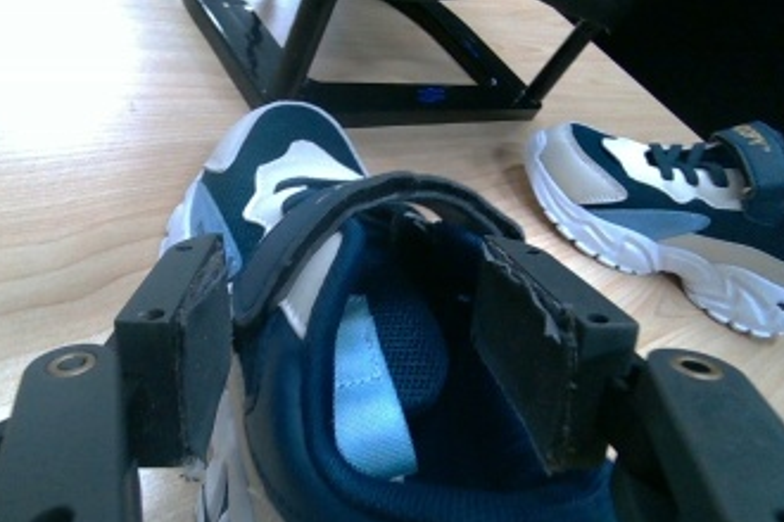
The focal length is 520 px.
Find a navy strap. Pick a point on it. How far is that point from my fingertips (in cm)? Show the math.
Where the fingertips would meet: pixel (366, 291), depth ≈ 11.2 cm
Navy strap: pixel (756, 143), depth ≈ 30.9 cm
Ahead = object depth - fingertip depth = 30.9 - 11.2 = 19.7 cm
Right of the fingertips ≈ 25.4 cm
Down from the fingertips ≈ -8.6 cm
Total distance = sqrt(ahead^2 + right^2 + down^2) = sqrt(19.7^2 + 25.4^2 + (-8.6)^2) = 33.3 cm
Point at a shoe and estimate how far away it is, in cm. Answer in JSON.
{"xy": [699, 212], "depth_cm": 31.2}
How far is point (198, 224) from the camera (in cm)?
18.7
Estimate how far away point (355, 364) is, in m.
0.139
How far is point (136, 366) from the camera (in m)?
0.076
